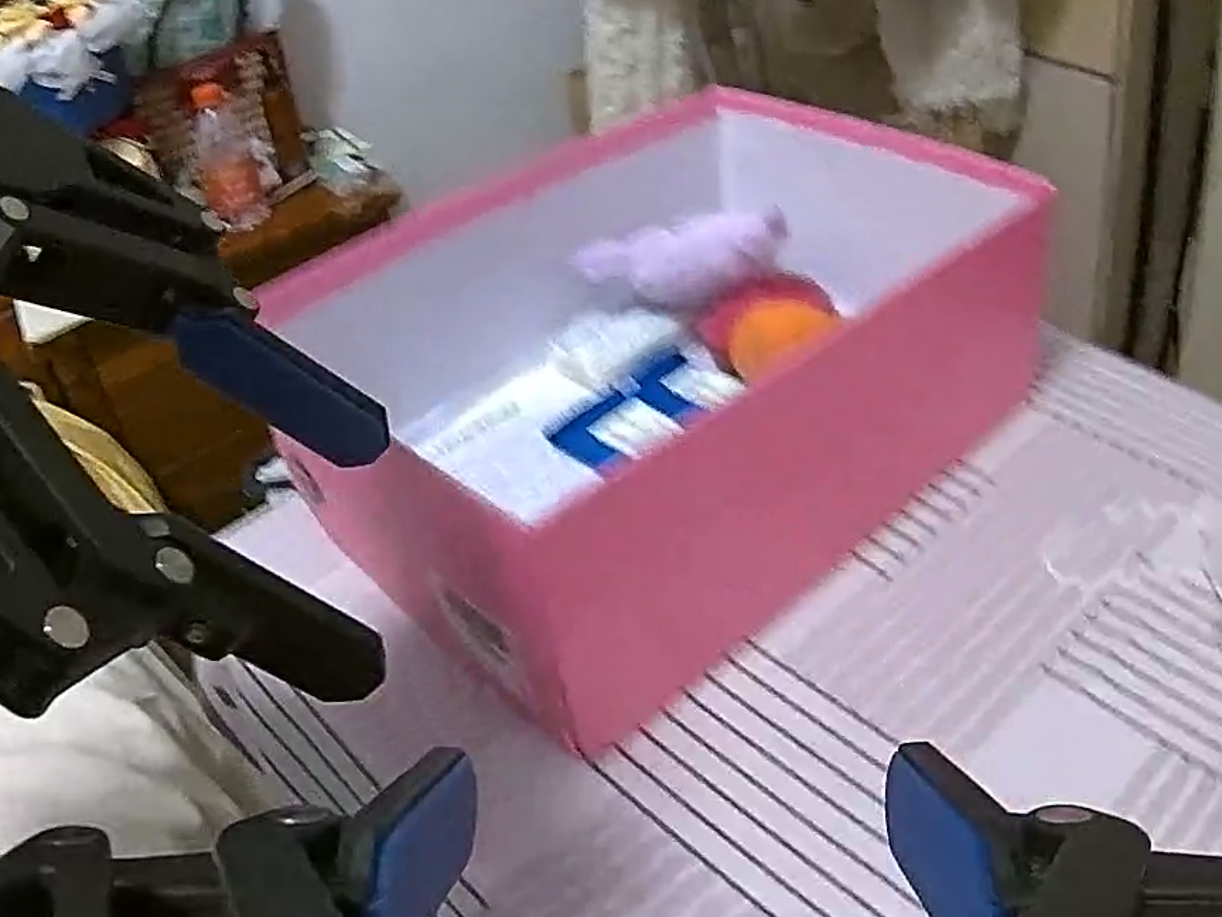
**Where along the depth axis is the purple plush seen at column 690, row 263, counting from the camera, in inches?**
I'd estimate 18.9 inches.

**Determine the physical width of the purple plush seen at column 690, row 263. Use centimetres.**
4.2 centimetres, roughly.

